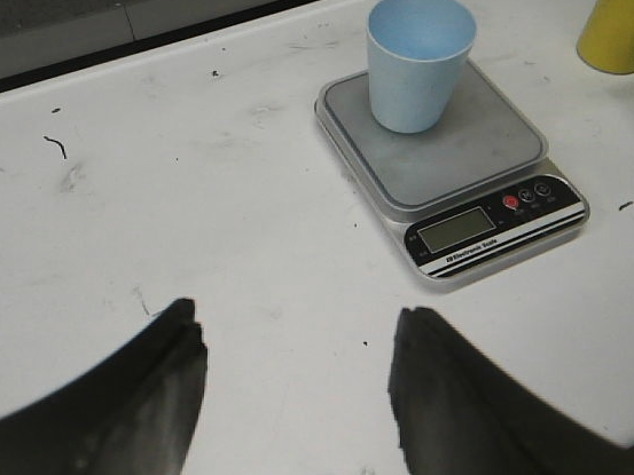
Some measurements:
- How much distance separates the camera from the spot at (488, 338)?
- ~39.0 cm
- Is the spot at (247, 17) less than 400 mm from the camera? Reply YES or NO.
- NO
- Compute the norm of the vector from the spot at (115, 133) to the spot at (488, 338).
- ~35.0 cm
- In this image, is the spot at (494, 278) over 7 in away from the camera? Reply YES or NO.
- YES
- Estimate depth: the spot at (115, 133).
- ~49.0 cm
